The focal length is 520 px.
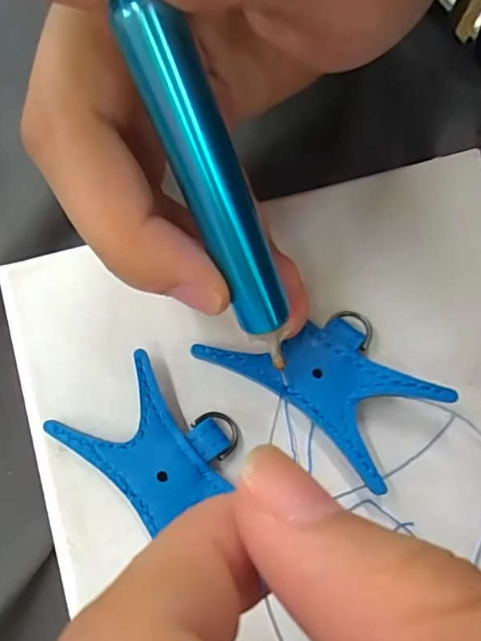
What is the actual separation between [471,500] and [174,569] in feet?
0.289

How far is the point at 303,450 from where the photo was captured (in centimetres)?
12.0

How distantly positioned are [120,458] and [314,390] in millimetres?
46

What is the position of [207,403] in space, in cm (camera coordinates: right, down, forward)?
(-0.9, 2.0, 12.1)

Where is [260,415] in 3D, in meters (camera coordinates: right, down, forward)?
(0.003, 0.023, 0.122)

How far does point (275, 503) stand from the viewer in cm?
6.3

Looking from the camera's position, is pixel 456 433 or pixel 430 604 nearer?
pixel 430 604

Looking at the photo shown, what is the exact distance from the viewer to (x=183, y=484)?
4.30 inches

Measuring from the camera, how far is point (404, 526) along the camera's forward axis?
0.118 meters

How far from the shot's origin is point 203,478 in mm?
110

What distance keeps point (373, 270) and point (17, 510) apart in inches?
4.35

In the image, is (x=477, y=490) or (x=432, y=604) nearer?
(x=432, y=604)

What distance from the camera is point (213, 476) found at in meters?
0.110

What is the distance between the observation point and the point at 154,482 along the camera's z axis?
0.356 feet

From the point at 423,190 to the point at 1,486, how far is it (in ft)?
0.451

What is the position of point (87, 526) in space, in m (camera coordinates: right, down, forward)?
(-0.034, 0.046, 0.106)

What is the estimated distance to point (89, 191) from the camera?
9.1cm

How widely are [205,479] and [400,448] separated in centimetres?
4.5

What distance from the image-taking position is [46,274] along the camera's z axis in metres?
0.127

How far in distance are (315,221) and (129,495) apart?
0.085m
